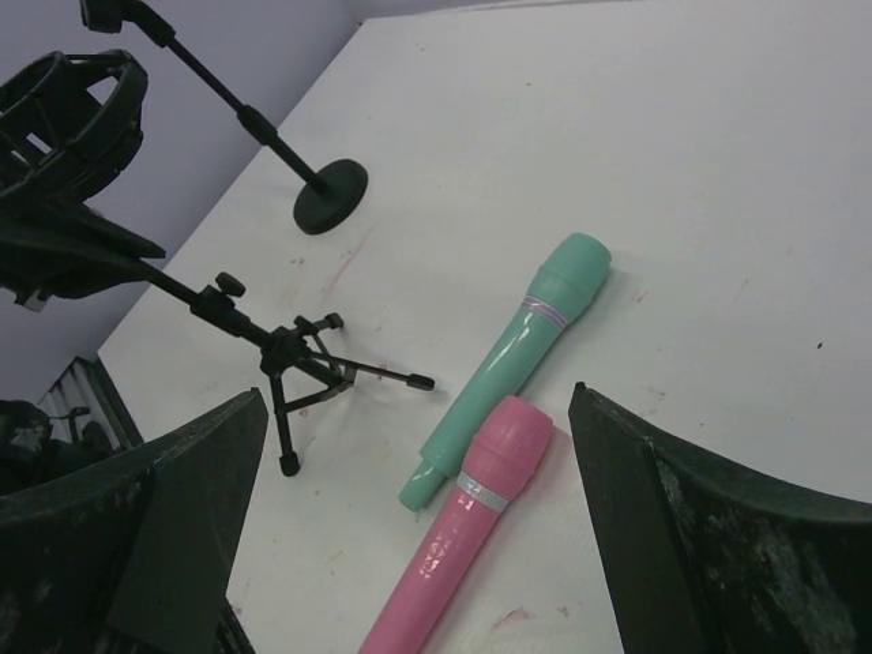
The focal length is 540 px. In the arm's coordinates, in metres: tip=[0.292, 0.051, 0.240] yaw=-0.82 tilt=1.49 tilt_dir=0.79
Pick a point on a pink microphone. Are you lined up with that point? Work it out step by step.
Pink microphone: pixel (507, 450)
Spot straight below the gripper: (619, 556)
Error right in the image ≈ -0.049 m
Error up in the image ≈ 0.062 m
Image right, in the arm's axes = (cos(yaw), sin(yaw)) = (cos(-0.82), sin(-0.82)) = (0.682, -0.731)
Image up, in the arm's axes = (-sin(yaw), cos(yaw)) = (0.731, 0.682)
Move = error right × image right + error up × image up = -0.049 × (0.682, -0.731) + 0.062 × (0.731, 0.682) = (0.012, 0.078) m
Target = tip + move = (0.292, 0.051) + (0.012, 0.078) = (0.304, 0.129) m
Length of the move = √(0.012² + 0.078²) = 0.079 m
Lined up (within 0.02 m)? 0.079 ≥ 0.02, so no
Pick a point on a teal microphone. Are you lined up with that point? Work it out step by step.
Teal microphone: pixel (567, 282)
Spot straight below the gripper: (619, 556)
Error right in the image ≈ 0.009 m (measured in the arm's xy plane; from this camera angle, the point appears left of the landing spot)
Error up in the image ≈ 0.174 m
Image right, in the arm's axes = (cos(yaw), sin(yaw)) = (cos(-0.82), sin(-0.82)) = (0.682, -0.731)
Image up, in the arm's axes = (-sin(yaw), cos(yaw)) = (0.731, 0.682)
Move = error right × image right + error up × image up = 0.009 × (0.682, -0.731) + 0.174 × (0.731, 0.682) = (0.133, 0.112) m
Target = tip + move = (0.292, 0.051) + (0.133, 0.112) = (0.425, 0.163) m
Length of the move = √(0.133² + 0.112²) = 0.174 m
Lined up (within 0.02 m)? 0.174 ≥ 0.02, so no
